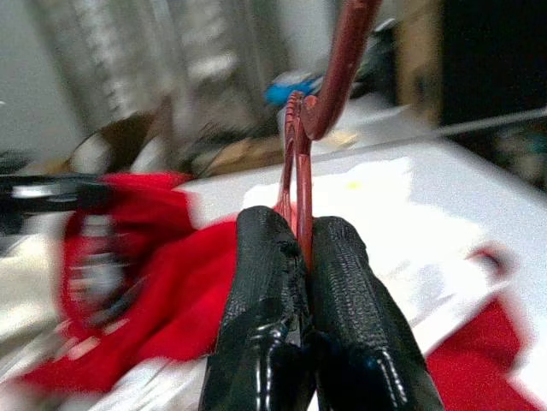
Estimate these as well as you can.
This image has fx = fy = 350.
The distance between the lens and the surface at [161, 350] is 0.27 m.
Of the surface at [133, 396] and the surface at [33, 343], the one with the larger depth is the surface at [33, 343].
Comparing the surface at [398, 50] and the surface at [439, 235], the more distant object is the surface at [398, 50].
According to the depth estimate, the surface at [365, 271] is 0.07 m from the camera.
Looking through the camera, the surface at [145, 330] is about 0.28 m away.
